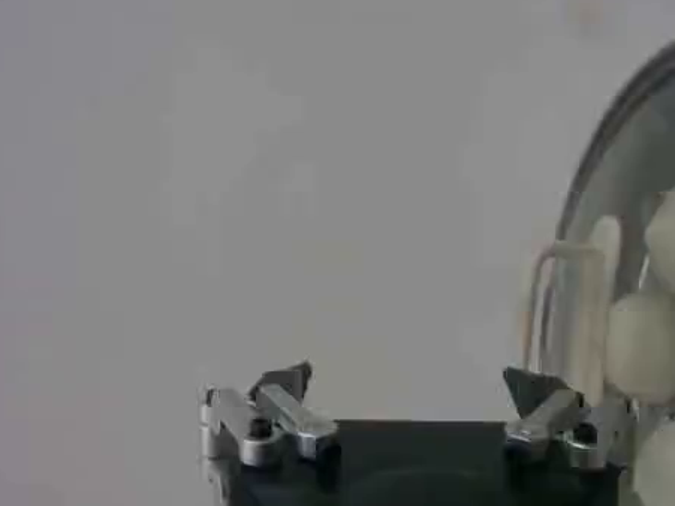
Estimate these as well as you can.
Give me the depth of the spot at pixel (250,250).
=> 61.0 centimeters.
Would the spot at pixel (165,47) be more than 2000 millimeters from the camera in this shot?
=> No.
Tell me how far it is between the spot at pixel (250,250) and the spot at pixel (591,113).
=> 45.0 centimeters.
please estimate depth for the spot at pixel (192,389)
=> 60.6 centimeters.
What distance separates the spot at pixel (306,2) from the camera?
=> 62.4 centimeters.
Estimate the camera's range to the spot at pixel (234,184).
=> 61.9 centimeters.
